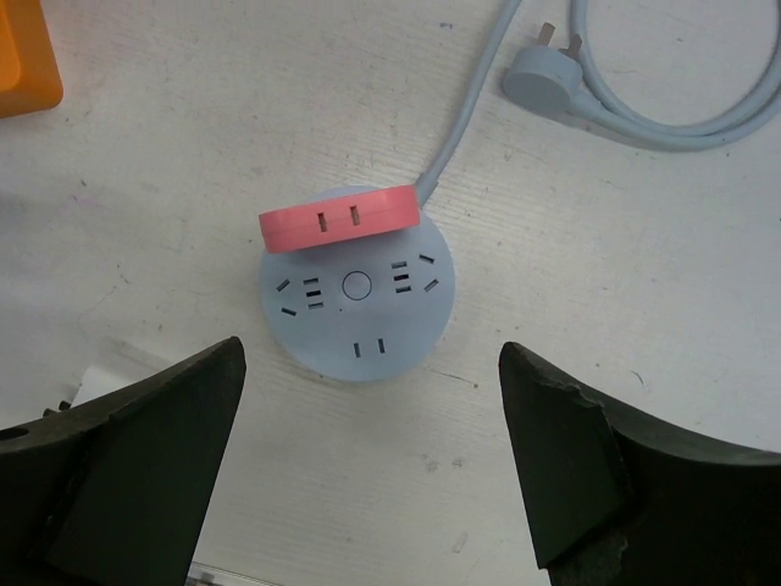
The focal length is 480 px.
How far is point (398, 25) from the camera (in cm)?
25.7
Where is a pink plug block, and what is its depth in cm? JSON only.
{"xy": [383, 210], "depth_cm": 18.3}
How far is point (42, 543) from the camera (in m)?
0.07
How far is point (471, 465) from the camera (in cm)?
28.6
